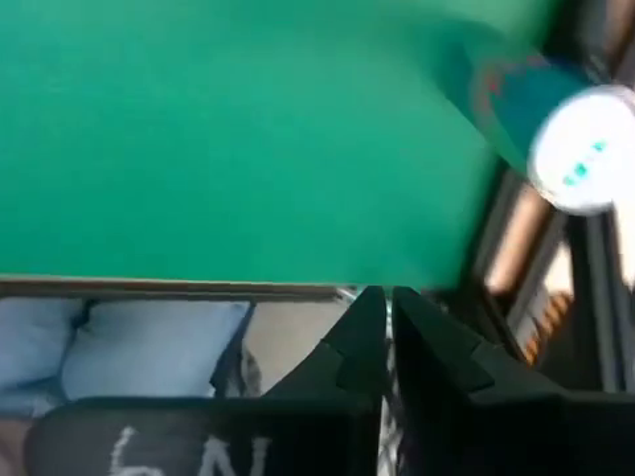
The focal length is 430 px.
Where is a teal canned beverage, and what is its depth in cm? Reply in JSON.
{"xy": [564, 124], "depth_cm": 16.8}
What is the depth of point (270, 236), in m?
0.344
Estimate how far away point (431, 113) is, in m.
0.299
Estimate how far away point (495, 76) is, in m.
0.214
